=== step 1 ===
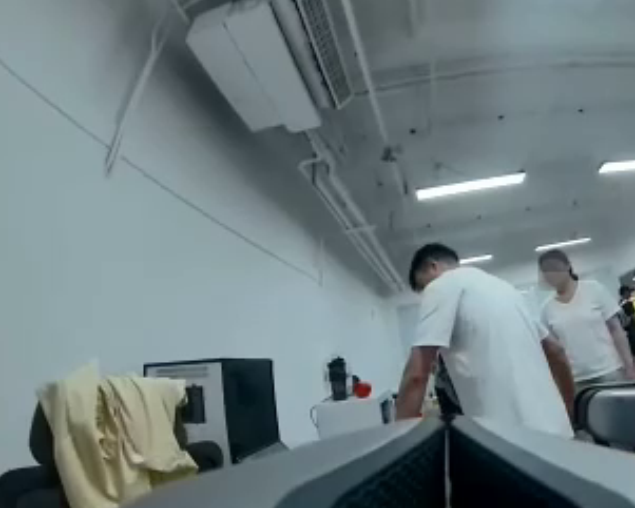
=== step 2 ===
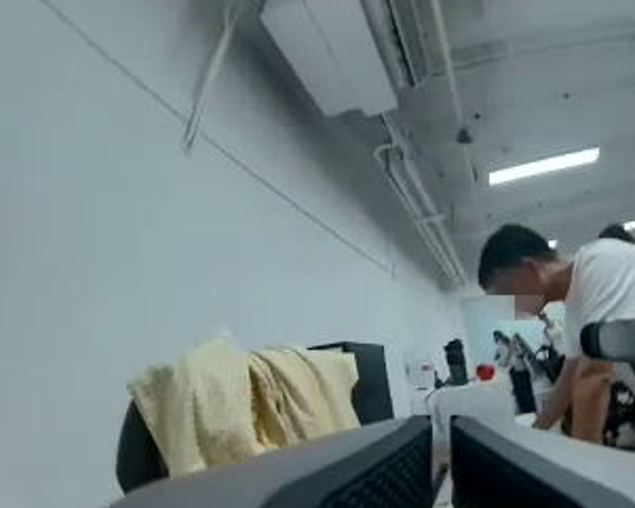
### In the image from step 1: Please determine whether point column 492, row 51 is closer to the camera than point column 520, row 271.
Yes.

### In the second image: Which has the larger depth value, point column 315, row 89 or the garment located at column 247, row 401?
point column 315, row 89

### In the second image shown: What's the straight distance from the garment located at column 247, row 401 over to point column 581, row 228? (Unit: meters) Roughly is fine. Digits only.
6.3

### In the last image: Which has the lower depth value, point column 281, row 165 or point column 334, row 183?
point column 281, row 165

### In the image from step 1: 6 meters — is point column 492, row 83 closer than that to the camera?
Yes.

